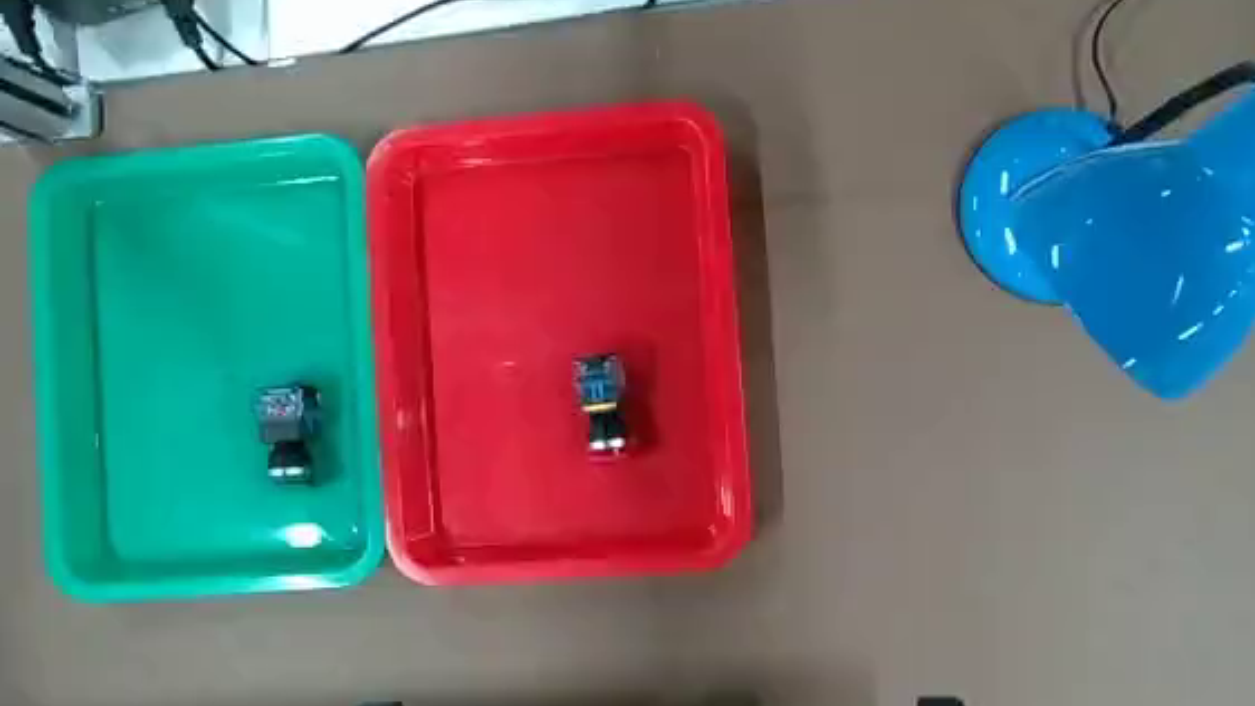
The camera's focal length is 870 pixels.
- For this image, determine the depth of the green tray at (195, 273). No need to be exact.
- 66 cm
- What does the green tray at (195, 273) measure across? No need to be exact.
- 26 cm
